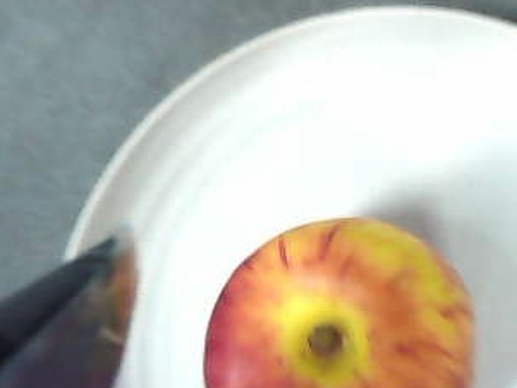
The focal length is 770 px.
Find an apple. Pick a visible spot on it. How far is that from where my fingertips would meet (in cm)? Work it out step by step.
Where the fingertips would meet: at (339, 251), depth ≈ 13.4 cm
Apple: at (339, 345), depth ≈ 18.1 cm
Forward = object depth − fingertip depth = 18.1 − 13.4 = 4.7 cm
Right of the fingertips ≈ 0.0 cm
Down from the fingertips ≈ 3.1 cm
Total distance = √(forward² + right² + down²) = √(4.7² + 0.0² + 3.1²) = 5.6 cm
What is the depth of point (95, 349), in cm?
11.1
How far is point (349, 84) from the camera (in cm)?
24.8
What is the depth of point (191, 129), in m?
0.245
